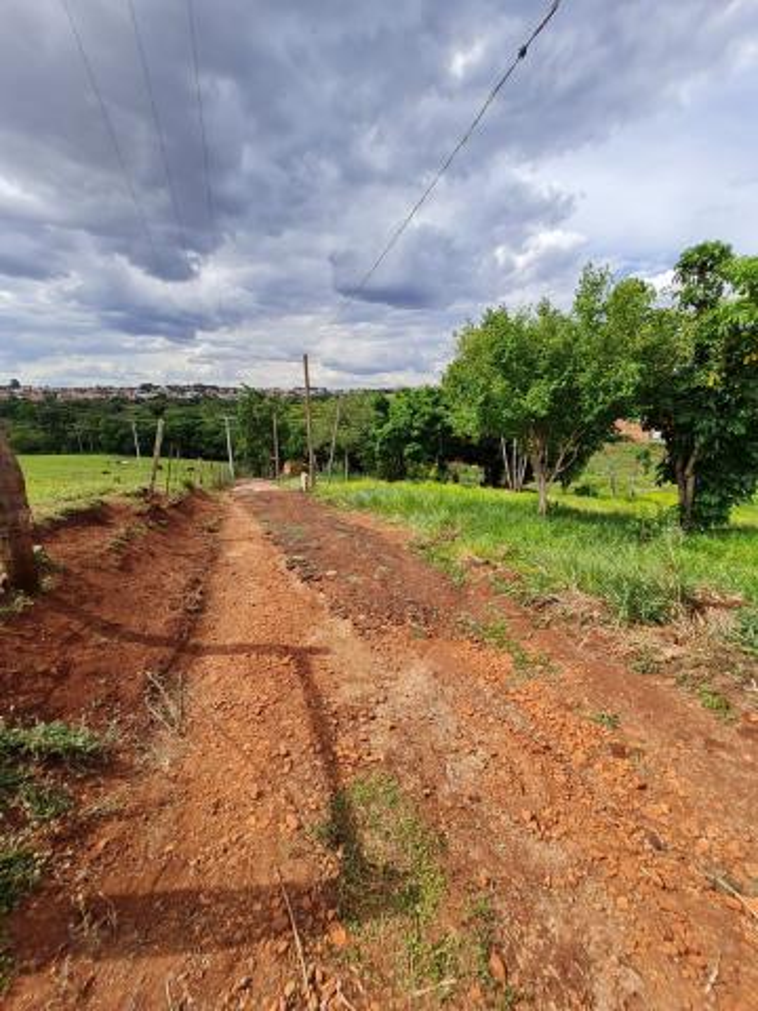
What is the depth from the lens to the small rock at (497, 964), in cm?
198.8
